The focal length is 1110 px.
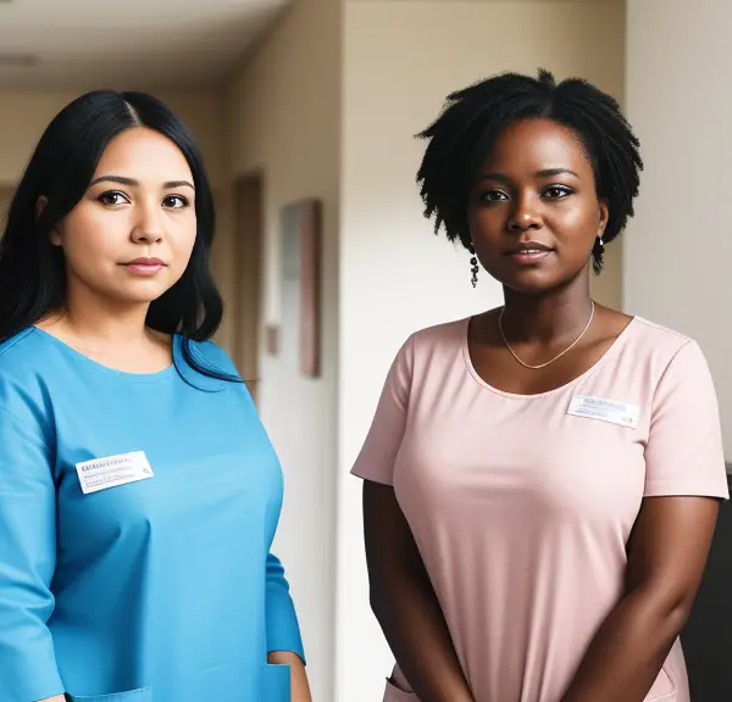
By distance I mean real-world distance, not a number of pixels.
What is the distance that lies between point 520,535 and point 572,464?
12cm

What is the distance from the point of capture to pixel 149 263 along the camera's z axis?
1474 mm

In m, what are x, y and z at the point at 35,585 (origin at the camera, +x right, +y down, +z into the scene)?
(-0.40, 0.29, 1.36)

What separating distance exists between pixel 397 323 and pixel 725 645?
2.10 metres

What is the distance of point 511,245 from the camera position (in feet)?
4.89

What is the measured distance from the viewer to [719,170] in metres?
2.69

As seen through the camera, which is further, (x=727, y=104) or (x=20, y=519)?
(x=727, y=104)

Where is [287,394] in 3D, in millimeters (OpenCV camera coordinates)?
(-366, 202, 5145)

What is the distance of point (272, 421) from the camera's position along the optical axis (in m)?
5.60

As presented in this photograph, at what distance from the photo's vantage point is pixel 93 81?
685 centimetres

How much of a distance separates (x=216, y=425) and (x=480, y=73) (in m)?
2.63

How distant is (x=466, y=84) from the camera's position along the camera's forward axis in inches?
151

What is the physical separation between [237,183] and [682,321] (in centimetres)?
442

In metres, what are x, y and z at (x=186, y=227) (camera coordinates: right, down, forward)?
(-0.25, -0.17, 1.52)

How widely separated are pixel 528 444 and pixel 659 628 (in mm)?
288

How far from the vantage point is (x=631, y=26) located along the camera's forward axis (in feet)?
10.7

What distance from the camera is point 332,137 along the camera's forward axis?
3996mm

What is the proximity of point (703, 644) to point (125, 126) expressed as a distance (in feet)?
4.31

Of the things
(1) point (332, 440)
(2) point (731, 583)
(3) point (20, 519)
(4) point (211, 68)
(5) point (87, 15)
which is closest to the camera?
(3) point (20, 519)

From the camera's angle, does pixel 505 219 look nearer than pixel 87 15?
Yes

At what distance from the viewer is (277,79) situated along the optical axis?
5.25 metres

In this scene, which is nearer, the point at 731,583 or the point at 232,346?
the point at 731,583

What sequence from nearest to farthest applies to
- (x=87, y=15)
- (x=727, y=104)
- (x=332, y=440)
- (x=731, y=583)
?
(x=731, y=583)
(x=727, y=104)
(x=332, y=440)
(x=87, y=15)
